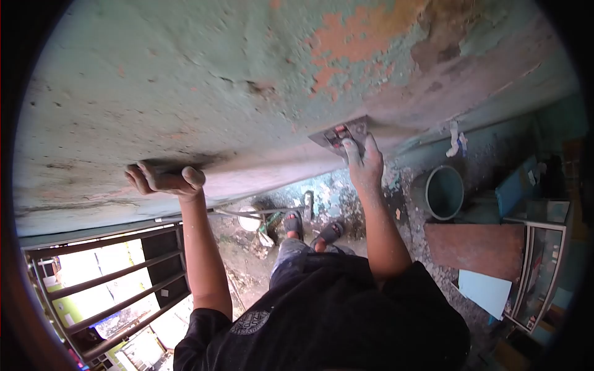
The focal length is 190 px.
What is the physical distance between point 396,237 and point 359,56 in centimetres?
34.4

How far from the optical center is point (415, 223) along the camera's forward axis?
1.314 meters

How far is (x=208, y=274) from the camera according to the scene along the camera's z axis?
30.2 centimetres

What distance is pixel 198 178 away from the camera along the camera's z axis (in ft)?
0.786

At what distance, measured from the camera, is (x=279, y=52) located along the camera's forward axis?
9.5 cm

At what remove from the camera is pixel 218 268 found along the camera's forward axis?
1.075 ft

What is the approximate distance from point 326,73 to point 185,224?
0.340 m

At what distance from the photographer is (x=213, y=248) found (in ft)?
1.071

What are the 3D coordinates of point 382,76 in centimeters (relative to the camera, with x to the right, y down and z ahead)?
(7.4, -9.9, 14.9)

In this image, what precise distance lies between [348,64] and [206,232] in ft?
1.128

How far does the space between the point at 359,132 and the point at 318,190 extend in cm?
114.1

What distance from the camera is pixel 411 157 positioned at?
1331mm

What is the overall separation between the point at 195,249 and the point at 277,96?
1.022ft

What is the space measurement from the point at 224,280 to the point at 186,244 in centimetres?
11.0

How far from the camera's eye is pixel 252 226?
4.507ft

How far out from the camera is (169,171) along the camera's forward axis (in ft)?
0.726

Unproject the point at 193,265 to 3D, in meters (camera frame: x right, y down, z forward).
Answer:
(-0.218, 0.167, 0.302)

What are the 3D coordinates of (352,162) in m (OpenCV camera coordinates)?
(0.083, -0.031, 0.322)
